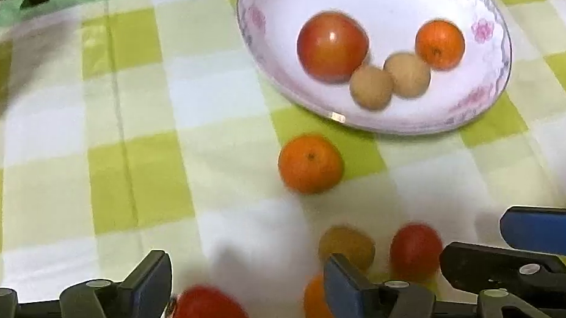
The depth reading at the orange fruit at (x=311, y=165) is 0.23 m.
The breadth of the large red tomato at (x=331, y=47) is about 0.04 m.
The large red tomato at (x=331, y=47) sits 0.25 m from the camera.
